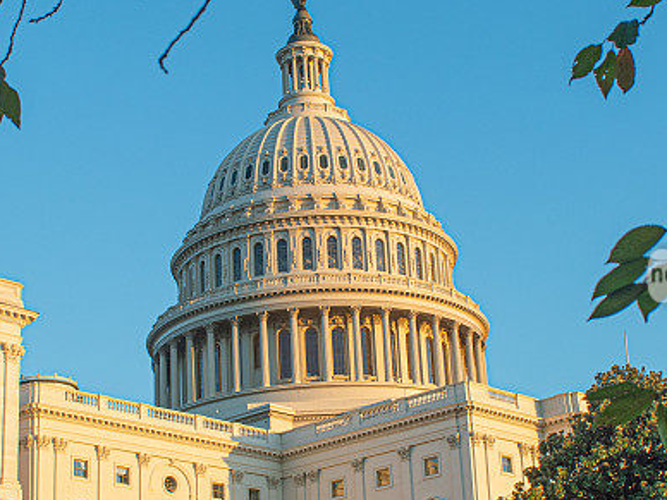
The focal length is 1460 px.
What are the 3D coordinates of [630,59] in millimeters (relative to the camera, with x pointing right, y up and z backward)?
(1509, 970, -7460)

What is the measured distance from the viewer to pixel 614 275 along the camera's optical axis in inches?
204

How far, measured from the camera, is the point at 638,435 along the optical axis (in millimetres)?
43273

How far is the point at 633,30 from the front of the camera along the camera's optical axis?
7.31 meters

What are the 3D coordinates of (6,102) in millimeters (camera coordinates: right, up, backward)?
(-1482, 669, -6645)

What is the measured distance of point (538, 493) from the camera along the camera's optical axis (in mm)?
44907

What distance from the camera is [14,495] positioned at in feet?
218

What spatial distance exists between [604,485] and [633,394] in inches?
1537

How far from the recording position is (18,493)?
220ft

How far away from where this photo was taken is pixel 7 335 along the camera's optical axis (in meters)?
69.2

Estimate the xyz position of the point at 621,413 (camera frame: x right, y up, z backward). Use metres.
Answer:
(1.15, -0.65, -5.81)

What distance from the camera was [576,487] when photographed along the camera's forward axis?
44.3 m

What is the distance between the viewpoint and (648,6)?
7261mm
